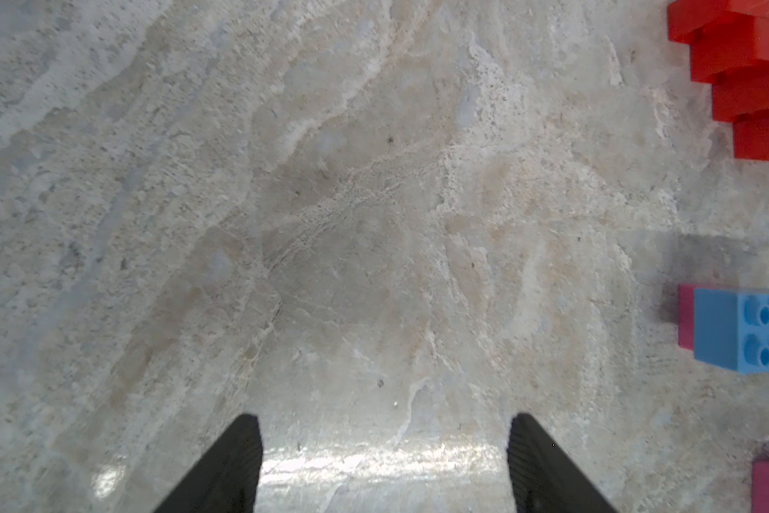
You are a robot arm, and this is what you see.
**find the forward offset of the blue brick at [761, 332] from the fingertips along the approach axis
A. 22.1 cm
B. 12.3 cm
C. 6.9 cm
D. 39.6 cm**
C

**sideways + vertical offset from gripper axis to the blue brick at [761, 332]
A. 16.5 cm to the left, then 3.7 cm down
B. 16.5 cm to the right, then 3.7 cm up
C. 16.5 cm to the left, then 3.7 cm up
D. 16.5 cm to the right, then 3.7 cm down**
D

